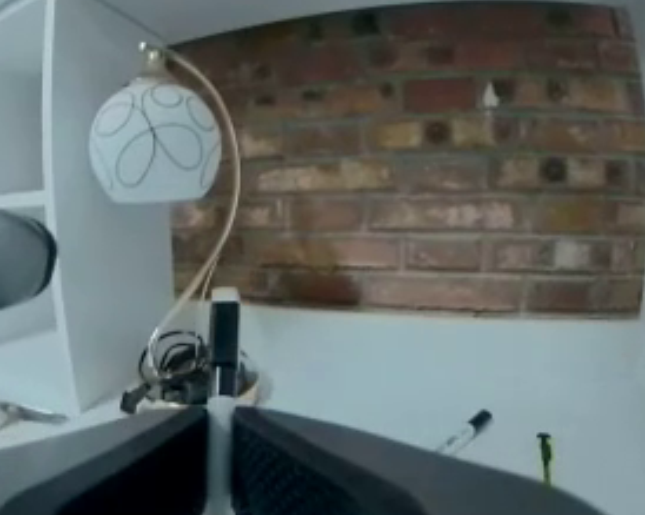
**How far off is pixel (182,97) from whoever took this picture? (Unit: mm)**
284 mm

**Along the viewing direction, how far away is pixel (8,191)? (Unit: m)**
0.431 m

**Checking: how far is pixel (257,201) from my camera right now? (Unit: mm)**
573 mm

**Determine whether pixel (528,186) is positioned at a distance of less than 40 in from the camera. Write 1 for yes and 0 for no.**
1

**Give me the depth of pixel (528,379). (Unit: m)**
0.464 m

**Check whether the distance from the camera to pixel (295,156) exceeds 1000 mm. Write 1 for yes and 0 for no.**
0

